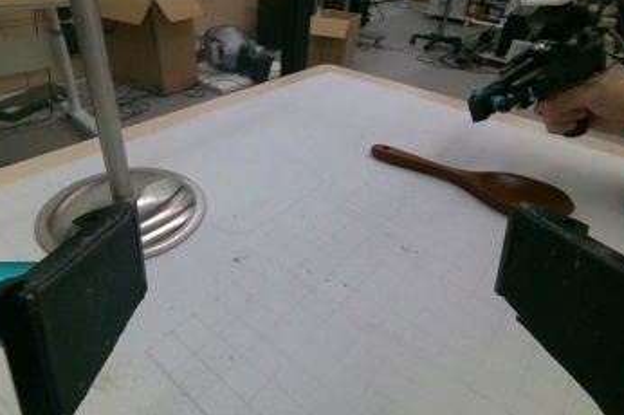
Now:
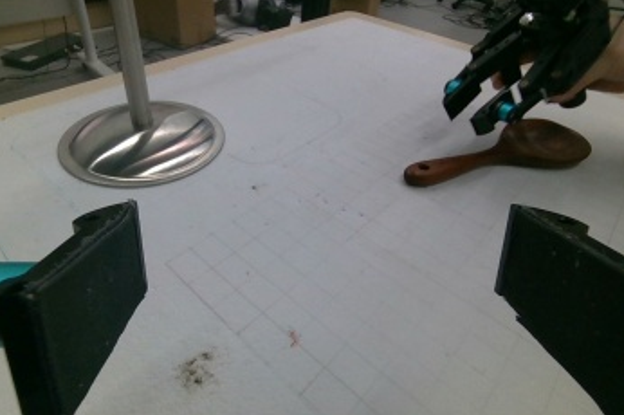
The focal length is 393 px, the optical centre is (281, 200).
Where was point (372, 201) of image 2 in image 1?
[355, 269]
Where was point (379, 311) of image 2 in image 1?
[367, 394]
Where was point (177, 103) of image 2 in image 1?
[158, 170]
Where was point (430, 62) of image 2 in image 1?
[405, 115]
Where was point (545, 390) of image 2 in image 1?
out of view
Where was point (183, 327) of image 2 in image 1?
out of view
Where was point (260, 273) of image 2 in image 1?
[244, 357]
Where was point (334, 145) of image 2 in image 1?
[315, 208]
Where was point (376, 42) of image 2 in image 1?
[352, 96]
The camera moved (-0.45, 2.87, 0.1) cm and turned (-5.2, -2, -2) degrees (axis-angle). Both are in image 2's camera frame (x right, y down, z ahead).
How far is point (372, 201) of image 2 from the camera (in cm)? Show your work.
Same point in image 1: (355, 269)
Lens distortion: small
Without the rotation = (355, 269) rotated by (5.2, 2, 2) degrees = (367, 236)
Parallax in y = 236 − 201 = 35 px
Pixels from centre = 236 − 200 = 36 px
Depth = (focal length × move down − pixels from centre × move ahead) ÷ parallax = (393 × 2.87 − 36 × 0.1) ÷ 35 = (1127.91 − 3.6) ÷ 35 = 1124.31 ÷ 35 = 32.1 cm
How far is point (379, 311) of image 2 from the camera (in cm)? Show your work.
Same point in image 1: (367, 394)
Lens distortion: small
Without the rotation = (367, 394) rotated by (5.2, 2, 2) degrees = (372, 356)
Parallax in y = 356 − 311 = 45 px
Pixels from centre = 356 − 200 = 156 px
Depth = (focal length × move down − pixels from centre × move ahead) ÷ parallax = (393 × 2.87 − 156 × 0.1) ÷ 45 = (1127.91 − 15.6) ÷ 45 = 1112.31 ÷ 45 = 24.7 cm
